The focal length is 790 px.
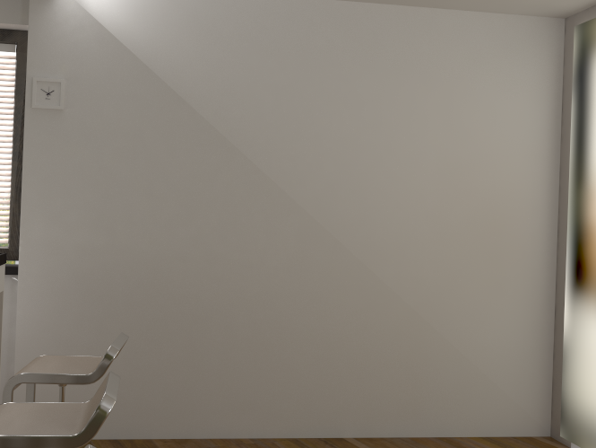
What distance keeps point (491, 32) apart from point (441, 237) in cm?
137

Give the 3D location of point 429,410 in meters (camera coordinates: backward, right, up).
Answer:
(-5.16, 0.84, -1.19)

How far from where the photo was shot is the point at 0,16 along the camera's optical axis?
471cm

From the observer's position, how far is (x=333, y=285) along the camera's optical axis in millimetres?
5027

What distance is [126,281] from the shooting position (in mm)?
4783

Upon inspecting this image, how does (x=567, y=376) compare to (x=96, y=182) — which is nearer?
(x=96, y=182)

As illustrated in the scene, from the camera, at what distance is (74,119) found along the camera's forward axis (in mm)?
4704

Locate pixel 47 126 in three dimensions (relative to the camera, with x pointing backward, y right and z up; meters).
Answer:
(-4.67, -1.50, 0.58)

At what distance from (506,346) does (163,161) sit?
8.25ft

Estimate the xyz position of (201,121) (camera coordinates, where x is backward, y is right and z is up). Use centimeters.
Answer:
(-485, -59, 63)

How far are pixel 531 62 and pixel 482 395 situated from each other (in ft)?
7.20

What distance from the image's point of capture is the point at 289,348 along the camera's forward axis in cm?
498

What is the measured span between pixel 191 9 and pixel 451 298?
2.45 metres

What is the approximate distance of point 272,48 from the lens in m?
4.92

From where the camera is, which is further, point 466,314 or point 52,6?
point 466,314

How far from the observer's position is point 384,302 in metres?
5.09

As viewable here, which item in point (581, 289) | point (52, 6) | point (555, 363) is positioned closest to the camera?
point (52, 6)

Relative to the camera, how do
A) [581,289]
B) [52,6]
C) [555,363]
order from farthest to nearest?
1. [555,363]
2. [581,289]
3. [52,6]

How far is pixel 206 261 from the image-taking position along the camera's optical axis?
487 cm

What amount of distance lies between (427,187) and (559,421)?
1.73 m

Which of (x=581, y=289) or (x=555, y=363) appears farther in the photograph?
(x=555, y=363)

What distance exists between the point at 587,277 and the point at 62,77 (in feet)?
11.1

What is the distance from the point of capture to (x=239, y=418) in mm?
4933
